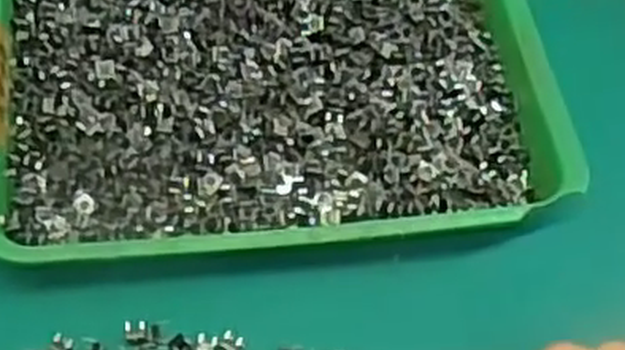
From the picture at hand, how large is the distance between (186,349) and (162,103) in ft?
0.300

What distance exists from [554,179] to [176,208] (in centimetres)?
13.6

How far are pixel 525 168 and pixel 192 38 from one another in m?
0.134

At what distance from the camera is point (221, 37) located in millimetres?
367

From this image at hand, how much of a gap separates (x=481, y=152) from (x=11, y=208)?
0.558 ft

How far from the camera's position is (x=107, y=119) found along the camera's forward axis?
0.343m

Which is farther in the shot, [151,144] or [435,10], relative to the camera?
[435,10]

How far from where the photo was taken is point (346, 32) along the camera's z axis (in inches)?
14.82

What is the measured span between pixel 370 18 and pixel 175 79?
0.082 metres

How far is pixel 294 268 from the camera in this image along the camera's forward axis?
0.323m

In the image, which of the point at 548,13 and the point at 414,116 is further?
the point at 548,13

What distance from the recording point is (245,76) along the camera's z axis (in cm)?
36.0

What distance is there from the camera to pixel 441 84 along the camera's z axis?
368mm

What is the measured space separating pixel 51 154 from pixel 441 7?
0.540ft

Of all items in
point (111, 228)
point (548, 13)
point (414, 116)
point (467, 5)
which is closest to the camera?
point (111, 228)

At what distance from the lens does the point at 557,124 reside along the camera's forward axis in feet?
1.183

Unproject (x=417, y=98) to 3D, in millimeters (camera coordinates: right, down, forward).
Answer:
(39, -28, 362)

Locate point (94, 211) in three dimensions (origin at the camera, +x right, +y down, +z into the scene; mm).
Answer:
(-74, 12, 327)

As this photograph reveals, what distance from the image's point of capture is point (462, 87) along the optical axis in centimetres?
37.0

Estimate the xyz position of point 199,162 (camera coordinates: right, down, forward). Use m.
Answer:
(-0.040, -0.004, 0.338)

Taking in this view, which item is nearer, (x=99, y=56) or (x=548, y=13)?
(x=99, y=56)

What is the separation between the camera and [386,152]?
1.148ft

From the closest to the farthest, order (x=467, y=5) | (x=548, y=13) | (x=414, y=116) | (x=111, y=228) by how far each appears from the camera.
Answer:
1. (x=111, y=228)
2. (x=414, y=116)
3. (x=467, y=5)
4. (x=548, y=13)
